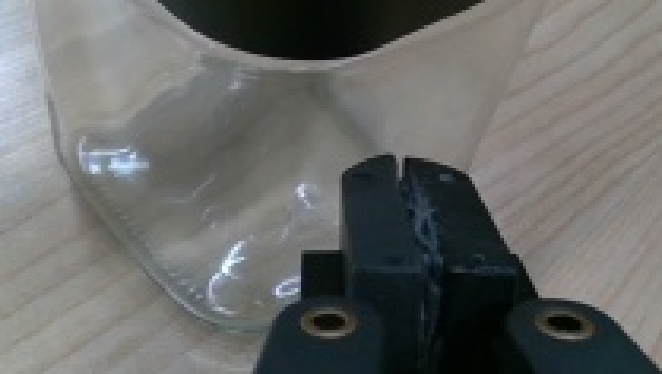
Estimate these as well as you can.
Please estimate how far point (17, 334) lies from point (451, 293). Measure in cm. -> Around 8.4cm.
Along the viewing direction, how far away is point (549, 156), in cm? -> 18.1cm or so.
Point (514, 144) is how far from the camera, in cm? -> That's 18.2cm.
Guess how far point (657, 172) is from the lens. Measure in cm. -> Approximately 18.4cm.
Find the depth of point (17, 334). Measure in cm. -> It's roughly 12.4cm from the lens.
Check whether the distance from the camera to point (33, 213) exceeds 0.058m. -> Yep.
